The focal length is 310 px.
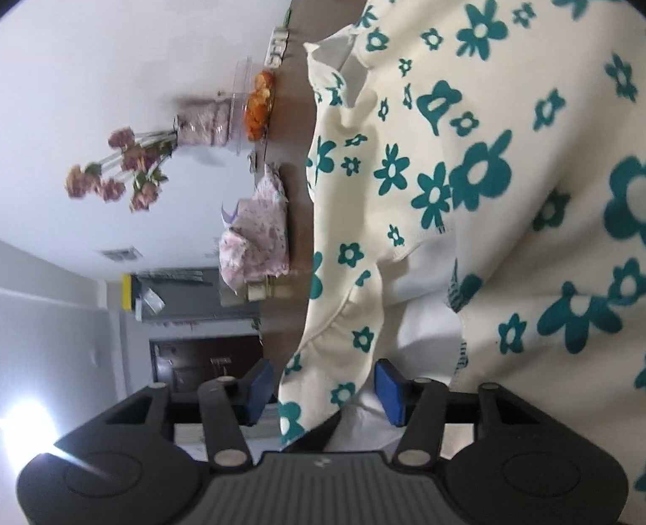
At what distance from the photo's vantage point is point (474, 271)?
0.086 metres

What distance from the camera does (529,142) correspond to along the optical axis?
0.068m

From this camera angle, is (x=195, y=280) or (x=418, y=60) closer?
(x=418, y=60)

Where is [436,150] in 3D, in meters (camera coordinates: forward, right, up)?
(0.130, 0.051, 0.052)

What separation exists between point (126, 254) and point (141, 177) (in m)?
1.814

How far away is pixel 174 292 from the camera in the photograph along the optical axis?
9.805 feet

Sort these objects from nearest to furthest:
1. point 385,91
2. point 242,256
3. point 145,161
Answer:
point 385,91 < point 242,256 < point 145,161

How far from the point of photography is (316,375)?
174 mm

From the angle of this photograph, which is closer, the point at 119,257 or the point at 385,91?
the point at 385,91

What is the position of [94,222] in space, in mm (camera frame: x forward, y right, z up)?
(1514, -1384, 282)

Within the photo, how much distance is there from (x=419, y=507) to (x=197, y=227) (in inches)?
81.00

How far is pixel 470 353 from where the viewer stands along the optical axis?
0.105 meters

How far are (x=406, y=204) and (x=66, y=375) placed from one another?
3784 millimetres

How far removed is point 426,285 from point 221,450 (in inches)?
4.59

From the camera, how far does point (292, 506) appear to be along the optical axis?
0.039 m

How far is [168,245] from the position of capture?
2.180 m

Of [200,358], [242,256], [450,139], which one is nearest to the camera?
[450,139]

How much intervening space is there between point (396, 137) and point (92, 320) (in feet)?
13.718

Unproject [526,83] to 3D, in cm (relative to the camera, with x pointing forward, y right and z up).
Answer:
(7.2, 6.4, 6.0)

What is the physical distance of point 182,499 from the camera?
37 mm

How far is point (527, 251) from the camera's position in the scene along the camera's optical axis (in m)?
0.078

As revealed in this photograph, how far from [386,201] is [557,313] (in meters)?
0.112

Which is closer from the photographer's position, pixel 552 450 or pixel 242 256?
pixel 552 450
